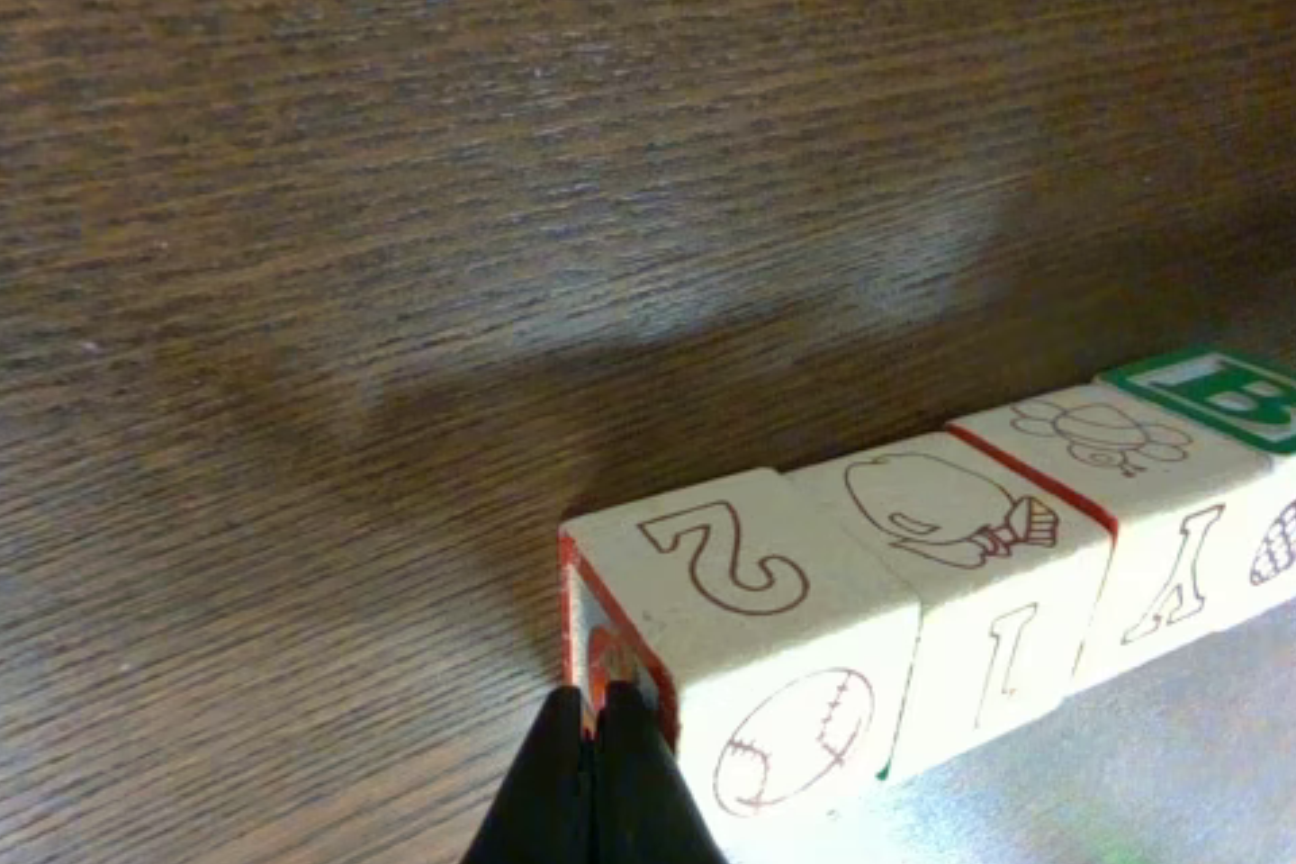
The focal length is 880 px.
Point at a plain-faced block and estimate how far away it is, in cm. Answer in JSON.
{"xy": [1167, 481], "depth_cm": 11.3}
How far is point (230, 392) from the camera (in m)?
0.083
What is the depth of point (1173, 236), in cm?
13.6
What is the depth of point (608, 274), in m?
0.095
